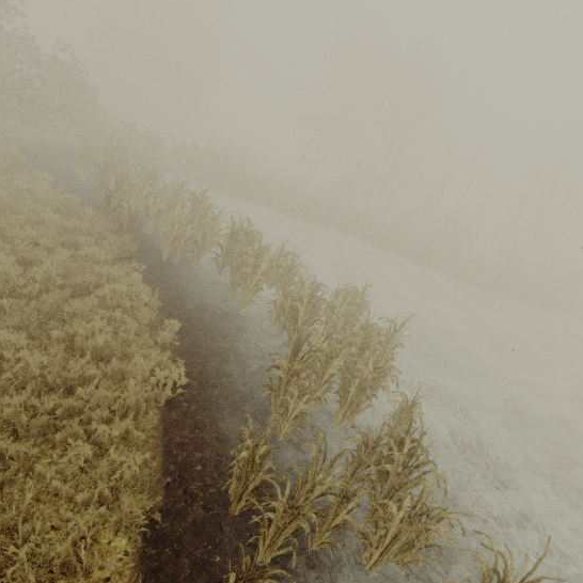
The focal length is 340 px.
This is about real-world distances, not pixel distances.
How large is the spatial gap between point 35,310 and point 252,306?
535cm

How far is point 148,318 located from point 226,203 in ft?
47.1

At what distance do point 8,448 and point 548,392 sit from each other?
1592cm

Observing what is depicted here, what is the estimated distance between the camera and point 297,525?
4.05 metres

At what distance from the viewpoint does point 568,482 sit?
27.4 feet

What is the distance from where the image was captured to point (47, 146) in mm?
17734

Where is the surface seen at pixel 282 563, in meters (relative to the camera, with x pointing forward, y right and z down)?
(4.57, -0.11, 3.55)

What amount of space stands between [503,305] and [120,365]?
23565mm

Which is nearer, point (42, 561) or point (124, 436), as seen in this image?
point (42, 561)

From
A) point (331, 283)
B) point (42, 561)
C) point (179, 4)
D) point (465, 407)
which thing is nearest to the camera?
point (42, 561)

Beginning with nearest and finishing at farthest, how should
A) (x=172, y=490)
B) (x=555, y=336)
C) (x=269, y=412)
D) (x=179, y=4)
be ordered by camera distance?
(x=172, y=490) < (x=269, y=412) < (x=555, y=336) < (x=179, y=4)

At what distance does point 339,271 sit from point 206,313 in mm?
8989

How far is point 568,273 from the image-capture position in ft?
105

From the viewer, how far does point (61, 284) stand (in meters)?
7.67

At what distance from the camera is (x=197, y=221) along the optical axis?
12273mm

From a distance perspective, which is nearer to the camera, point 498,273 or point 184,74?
point 498,273

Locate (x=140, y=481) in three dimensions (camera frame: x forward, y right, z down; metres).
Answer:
(4.86, -2.06, 2.60)

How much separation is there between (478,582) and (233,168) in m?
23.0

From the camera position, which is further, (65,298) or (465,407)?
(465,407)

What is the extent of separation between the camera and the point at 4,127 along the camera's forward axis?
16177mm
